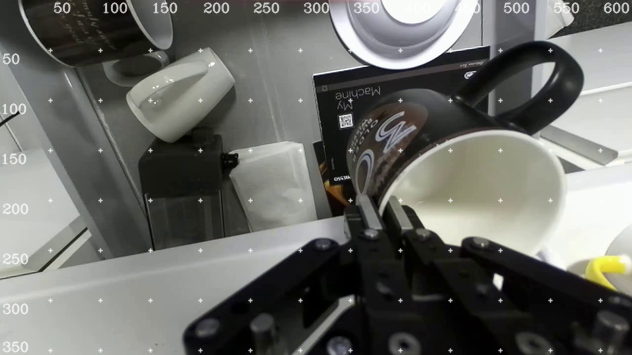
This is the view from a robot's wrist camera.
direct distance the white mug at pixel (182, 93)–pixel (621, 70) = 25.7 inches
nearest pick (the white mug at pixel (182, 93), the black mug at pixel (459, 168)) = The black mug
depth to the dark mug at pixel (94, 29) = 12.2 inches
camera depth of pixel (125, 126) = 17.1 inches
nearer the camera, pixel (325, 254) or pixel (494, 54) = Pixel (325, 254)
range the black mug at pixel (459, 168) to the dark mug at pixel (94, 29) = 13.2 inches
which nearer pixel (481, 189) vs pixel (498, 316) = Pixel (498, 316)
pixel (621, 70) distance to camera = 21.0 inches
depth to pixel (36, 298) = 11.6 inches
